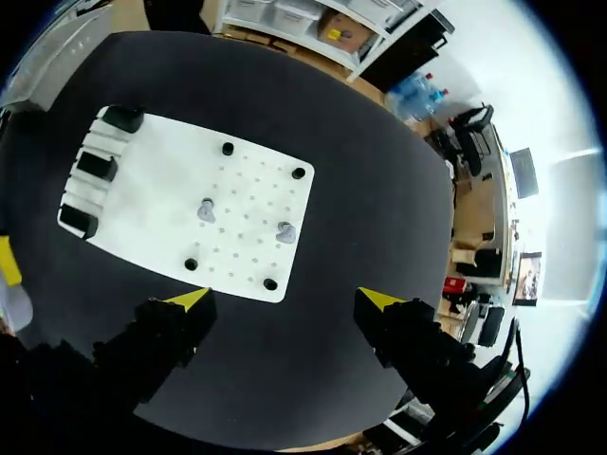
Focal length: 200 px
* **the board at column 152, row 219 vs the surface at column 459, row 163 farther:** The surface at column 459, row 163.
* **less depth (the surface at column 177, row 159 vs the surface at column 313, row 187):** The surface at column 177, row 159.
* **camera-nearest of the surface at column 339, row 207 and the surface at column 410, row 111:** The surface at column 339, row 207.
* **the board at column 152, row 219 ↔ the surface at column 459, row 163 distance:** 2.422 m.
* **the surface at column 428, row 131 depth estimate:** 1.522 m.
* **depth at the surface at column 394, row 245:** 0.267 m.
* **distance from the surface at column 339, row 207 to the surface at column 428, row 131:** 2.041 m.
